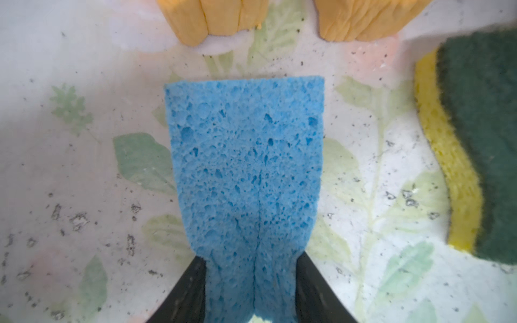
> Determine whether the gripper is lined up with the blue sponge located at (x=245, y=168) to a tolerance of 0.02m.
no
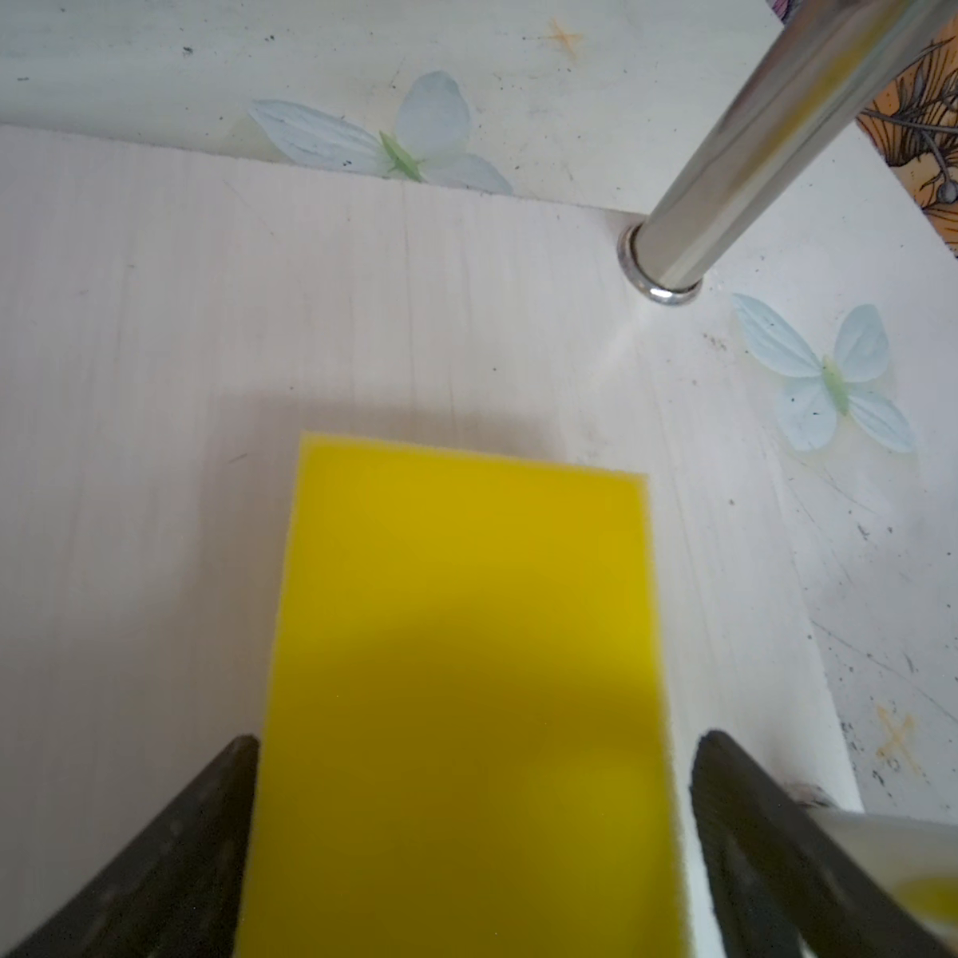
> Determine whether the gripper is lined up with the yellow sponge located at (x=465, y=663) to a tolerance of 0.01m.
no
